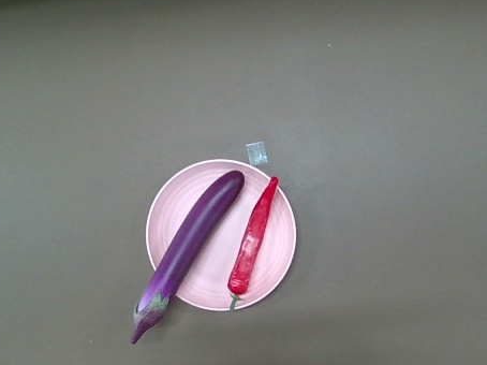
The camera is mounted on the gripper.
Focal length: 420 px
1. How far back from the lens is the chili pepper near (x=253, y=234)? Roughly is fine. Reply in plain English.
The camera is separated from the chili pepper near (x=253, y=234) by 53 cm.
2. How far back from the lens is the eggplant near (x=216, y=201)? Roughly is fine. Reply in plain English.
The camera is separated from the eggplant near (x=216, y=201) by 52 cm.
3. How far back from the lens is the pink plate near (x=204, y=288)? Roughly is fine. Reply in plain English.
The camera is separated from the pink plate near (x=204, y=288) by 55 cm.
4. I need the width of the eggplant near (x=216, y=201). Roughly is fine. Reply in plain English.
The real-world width of the eggplant near (x=216, y=201) is close to 3 cm.
